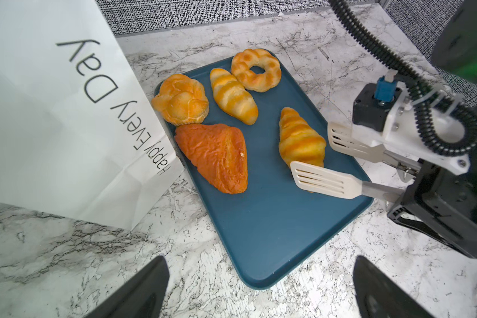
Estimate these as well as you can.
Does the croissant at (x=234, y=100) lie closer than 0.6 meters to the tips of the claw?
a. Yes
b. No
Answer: a
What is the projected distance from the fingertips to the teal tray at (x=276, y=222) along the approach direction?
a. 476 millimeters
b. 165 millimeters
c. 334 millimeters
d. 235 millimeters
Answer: b
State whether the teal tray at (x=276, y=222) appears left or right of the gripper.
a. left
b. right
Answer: b
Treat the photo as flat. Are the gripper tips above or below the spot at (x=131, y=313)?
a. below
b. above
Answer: b
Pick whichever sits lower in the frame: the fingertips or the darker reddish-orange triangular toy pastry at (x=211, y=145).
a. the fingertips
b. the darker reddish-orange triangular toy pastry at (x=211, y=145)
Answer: a
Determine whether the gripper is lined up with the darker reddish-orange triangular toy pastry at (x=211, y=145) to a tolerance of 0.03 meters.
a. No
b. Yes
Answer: a
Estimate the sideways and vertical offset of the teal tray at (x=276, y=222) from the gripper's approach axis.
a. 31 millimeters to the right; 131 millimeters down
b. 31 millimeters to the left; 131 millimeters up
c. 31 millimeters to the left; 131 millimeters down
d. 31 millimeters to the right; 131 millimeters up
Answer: a
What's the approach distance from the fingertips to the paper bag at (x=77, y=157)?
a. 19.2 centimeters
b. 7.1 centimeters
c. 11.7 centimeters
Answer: b
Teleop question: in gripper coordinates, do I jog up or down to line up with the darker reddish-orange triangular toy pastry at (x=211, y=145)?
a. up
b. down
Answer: b
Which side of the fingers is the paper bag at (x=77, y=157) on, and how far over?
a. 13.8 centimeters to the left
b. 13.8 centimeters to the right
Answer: a
